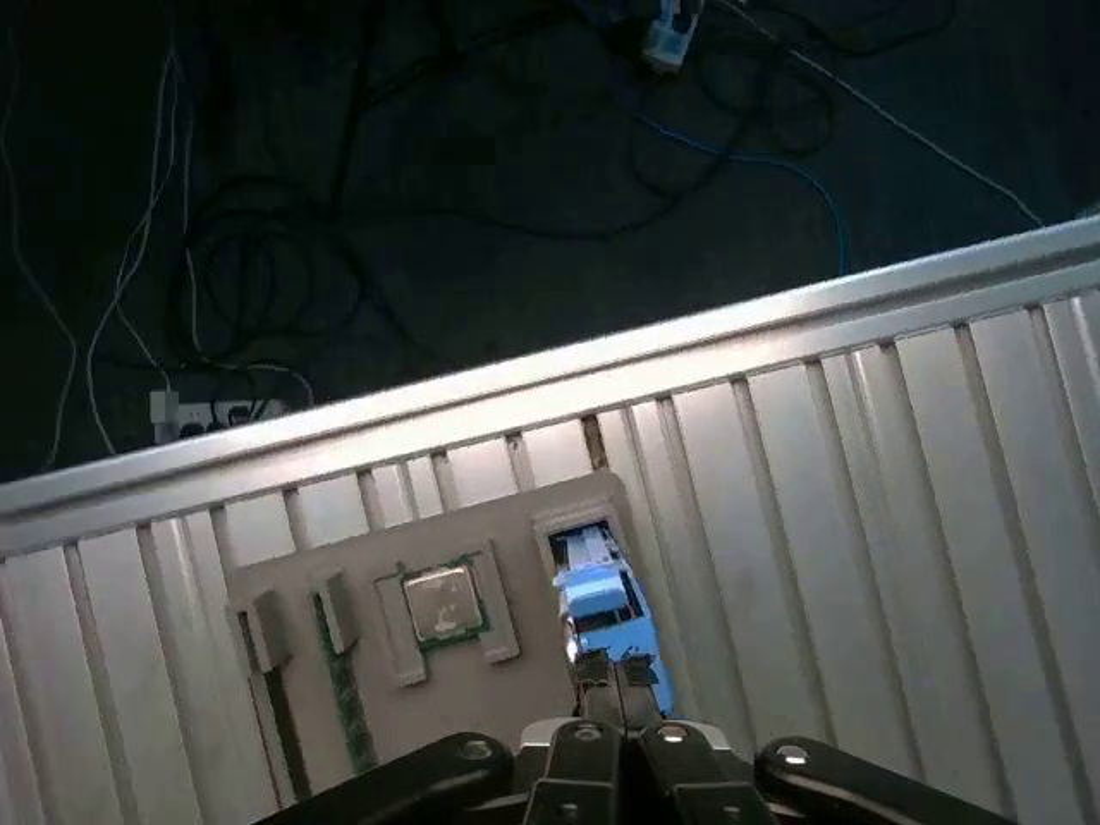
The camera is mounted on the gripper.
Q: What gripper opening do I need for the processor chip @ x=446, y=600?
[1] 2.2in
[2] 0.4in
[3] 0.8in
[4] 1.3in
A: 4
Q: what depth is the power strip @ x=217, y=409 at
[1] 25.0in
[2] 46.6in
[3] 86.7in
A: 2
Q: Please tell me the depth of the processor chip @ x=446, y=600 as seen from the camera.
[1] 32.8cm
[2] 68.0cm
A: 1
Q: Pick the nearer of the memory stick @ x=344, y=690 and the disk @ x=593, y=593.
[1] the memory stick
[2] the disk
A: 2
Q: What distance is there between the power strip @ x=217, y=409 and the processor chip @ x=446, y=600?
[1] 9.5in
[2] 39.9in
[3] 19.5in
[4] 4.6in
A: 2
